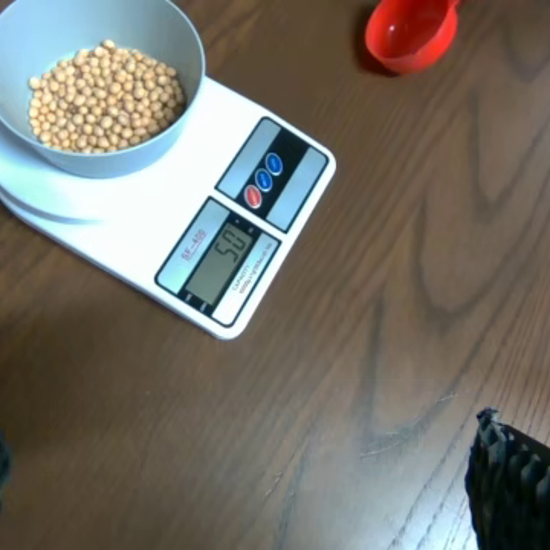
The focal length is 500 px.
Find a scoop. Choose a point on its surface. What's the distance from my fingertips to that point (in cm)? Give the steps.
Where the fingertips would meet: at (237, 450), depth ~ 9.5 cm
Scoop: at (410, 32), depth ~ 38.0 cm
Ahead = object depth - fingertip depth = 38.0 - 9.5 = 28.5 cm
Right of the fingertips ~ 13.0 cm
Down from the fingertips ~ -22.1 cm
Total distance = sqrt(ahead**2 + right**2 + down**2) = sqrt(28.5**2 + 13.0**2 + (-22.1)**2) = 38.3 cm
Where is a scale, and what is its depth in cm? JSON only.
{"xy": [188, 226], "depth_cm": 31.1}
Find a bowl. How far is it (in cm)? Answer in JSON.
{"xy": [43, 29], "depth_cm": 29.4}
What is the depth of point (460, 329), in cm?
33.3
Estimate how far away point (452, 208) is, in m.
0.36
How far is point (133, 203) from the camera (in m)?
0.30
